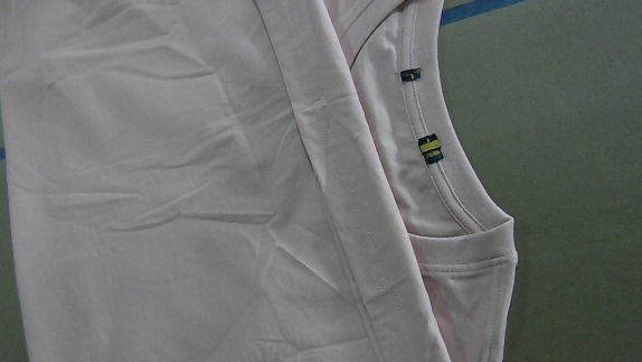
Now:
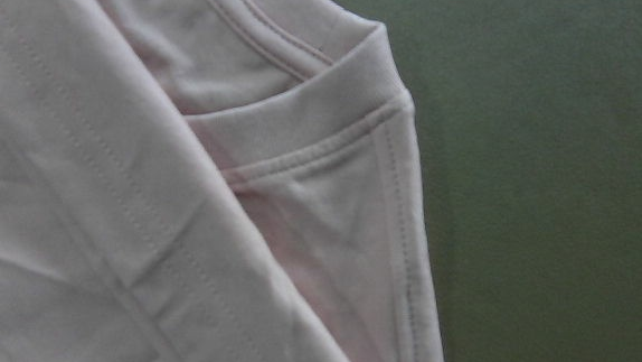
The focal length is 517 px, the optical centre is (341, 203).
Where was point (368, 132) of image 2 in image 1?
[491, 266]
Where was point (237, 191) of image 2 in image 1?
[423, 274]
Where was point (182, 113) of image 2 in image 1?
[408, 232]
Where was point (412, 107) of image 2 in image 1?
[516, 261]
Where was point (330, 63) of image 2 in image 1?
[483, 229]
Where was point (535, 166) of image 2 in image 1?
[571, 307]
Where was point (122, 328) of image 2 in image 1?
[356, 319]
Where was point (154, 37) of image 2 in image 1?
[405, 194]
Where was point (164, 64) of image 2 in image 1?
[406, 207]
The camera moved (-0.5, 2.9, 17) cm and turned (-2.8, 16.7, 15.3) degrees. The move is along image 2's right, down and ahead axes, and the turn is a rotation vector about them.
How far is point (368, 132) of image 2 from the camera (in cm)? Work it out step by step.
Match in image 1: (491, 266)
Lens distortion: small
Without the rotation = (491, 266) rotated by (2.8, -16.7, -15.3) degrees = (345, 218)
Parallax in y = 218 - 132 = 86 px
Pixels from centre = 218 - 203 = 15 px
Depth = (focal length * move down - pixels from centre * move ahead) / parallax = (517 * 2.9 - 15 * 17) / 86 = (1499.3 - 255) / 86 = 1244.3 / 86 = 14.5 cm
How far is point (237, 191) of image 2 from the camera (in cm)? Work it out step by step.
Match in image 1: (423, 274)
Lens distortion: small
Without the rotation = (423, 274) rotated by (2.8, -16.7, -15.3) degrees = (285, 244)
Parallax in y = 244 - 191 = 53 px
Pixels from centre = 244 - 203 = 41 px
Depth = (focal length * move down - pixels from centre * move ahead) / parallax = (517 * 2.9 - 41 * 17) / 53 = (1499.3 - 697) / 53 = 802.3 / 53 = 15.1 cm
